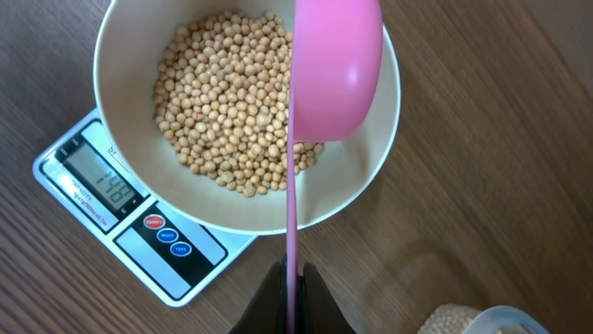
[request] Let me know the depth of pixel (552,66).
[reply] The depth is 0.354 metres.
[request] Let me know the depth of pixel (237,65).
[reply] The depth is 0.201 metres.
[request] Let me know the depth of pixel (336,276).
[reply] The depth is 0.275 metres.
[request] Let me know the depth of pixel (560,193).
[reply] The depth is 0.345 metres.
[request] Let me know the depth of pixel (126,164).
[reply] The depth is 0.147 metres.
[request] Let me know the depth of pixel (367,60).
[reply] The depth is 0.108 metres.
